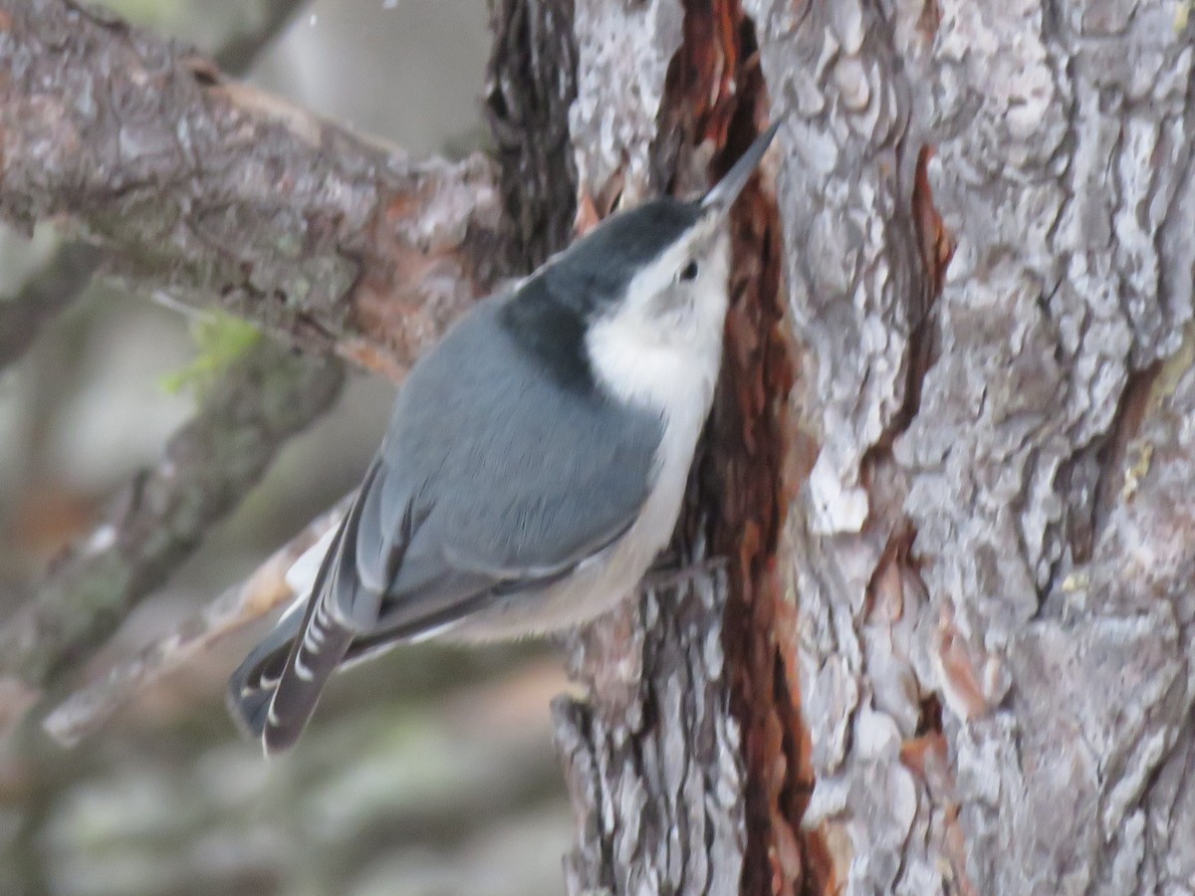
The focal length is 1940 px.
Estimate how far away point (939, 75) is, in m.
0.280
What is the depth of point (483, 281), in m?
0.343
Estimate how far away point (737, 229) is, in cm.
32.7
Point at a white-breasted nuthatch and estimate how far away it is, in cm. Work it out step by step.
Position in the image: (520, 459)
Endpoints: (262, 741), (773, 124)
Size in the image = √((773 - 262)² + (741 - 124)²) = 801 px
True size ≈ 13.8 cm
Depth = focal length × true size / size in the image = 1940 × 13.8 / 801 = 33.4 cm
